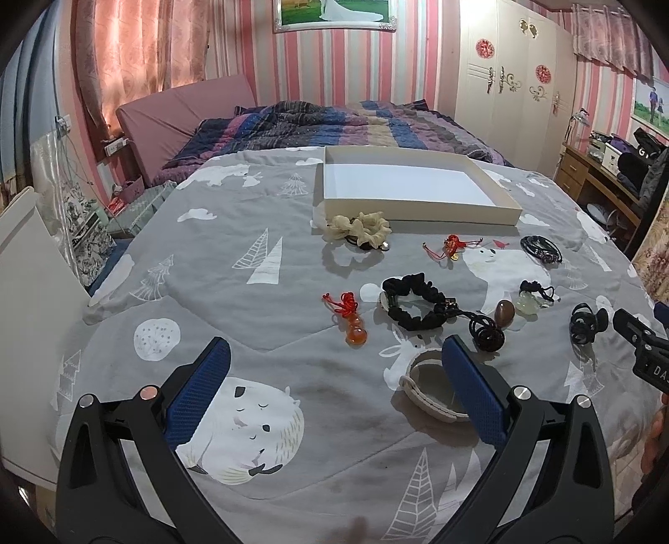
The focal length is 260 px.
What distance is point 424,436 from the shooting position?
154 millimetres

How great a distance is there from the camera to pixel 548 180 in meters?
0.547

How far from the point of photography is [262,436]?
0.157m

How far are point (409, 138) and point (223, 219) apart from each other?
1338 mm

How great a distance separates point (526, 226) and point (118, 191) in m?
1.742

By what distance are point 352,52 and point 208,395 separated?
3176 millimetres

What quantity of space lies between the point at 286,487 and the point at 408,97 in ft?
10.686

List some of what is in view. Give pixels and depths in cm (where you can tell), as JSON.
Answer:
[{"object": "cream scrunchie", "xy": [360, 227], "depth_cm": 28.1}, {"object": "orange gourd pendant", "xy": [356, 330], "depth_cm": 22.5}, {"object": "white watch", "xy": [425, 392]}, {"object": "striped duvet", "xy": [334, 126], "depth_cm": 158.9}, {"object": "black scrunchie", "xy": [413, 302], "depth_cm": 25.2}, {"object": "empty white shallow box", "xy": [417, 209], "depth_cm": 34.0}]

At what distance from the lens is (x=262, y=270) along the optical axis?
0.931 feet

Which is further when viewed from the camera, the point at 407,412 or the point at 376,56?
the point at 376,56

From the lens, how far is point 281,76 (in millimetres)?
2353

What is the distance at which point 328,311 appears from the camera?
0.245 m

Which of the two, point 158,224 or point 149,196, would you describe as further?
point 149,196

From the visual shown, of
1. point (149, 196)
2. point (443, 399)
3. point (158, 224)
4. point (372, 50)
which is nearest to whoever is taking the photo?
point (443, 399)

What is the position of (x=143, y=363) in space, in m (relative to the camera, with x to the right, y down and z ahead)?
(-0.187, 0.094, 0.189)

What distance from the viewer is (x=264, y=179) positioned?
1.513 ft

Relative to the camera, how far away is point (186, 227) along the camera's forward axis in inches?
13.76

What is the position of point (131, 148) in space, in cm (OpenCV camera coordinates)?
(-118.7, -69.5, 104.5)
